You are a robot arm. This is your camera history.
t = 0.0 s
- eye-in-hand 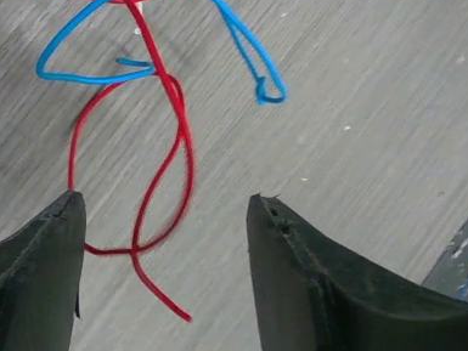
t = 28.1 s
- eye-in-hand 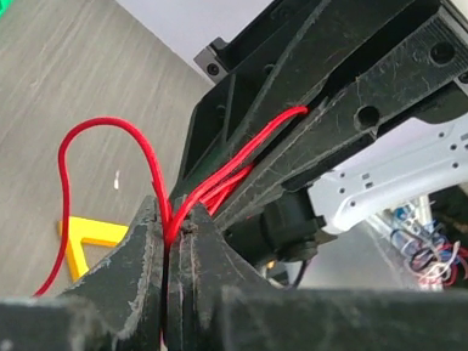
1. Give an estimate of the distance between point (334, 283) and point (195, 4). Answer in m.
0.491m
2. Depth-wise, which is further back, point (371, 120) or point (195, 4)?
point (195, 4)
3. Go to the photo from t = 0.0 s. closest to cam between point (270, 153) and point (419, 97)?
point (270, 153)
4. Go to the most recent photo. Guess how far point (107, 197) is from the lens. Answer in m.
0.593m
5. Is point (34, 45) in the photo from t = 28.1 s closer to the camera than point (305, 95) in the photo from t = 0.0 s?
no
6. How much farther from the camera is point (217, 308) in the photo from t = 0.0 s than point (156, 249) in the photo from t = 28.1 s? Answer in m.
0.166m
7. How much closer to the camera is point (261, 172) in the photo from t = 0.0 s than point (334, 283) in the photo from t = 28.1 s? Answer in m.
0.608m
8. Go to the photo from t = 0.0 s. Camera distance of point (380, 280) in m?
0.088m
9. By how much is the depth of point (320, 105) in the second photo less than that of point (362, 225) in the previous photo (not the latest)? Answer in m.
0.130m
